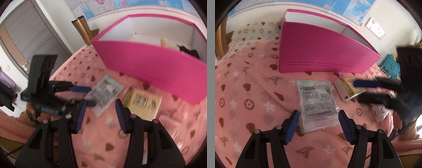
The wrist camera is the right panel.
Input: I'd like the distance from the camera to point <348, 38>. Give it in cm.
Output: Roughly 10.4 centimetres.
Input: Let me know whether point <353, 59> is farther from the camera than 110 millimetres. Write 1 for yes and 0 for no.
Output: 1
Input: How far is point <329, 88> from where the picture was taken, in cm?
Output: Roughly 15.3 centimetres.
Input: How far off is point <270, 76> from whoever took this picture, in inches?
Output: Roughly 5.2 inches.
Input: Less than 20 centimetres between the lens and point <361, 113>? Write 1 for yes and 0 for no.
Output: 1
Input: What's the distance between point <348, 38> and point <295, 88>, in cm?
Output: Roughly 12.3 centimetres.
